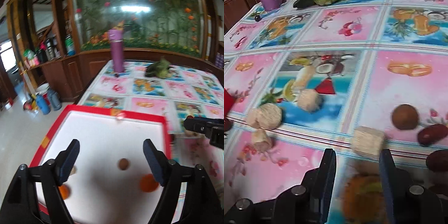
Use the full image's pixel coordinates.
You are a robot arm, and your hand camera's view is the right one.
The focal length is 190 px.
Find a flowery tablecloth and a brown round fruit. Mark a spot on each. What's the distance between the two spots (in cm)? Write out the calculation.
Flowery tablecloth: pixel (421, 44), depth: about 24.3 cm
Brown round fruit: pixel (405, 116), depth: about 16.3 cm
Gap across the image: about 10.5 cm
Depth gap = 24.3 - 16.3 = 8.0 cm
Total distance = sqrt(gap across the image^2 + depth gap^2) = sqrt(10.5^2 + 8.0^2) = 13.2 cm
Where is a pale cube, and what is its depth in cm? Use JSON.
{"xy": [368, 142], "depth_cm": 15.0}
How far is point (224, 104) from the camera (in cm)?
23.0
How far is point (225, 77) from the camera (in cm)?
30.4
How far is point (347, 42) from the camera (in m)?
0.274
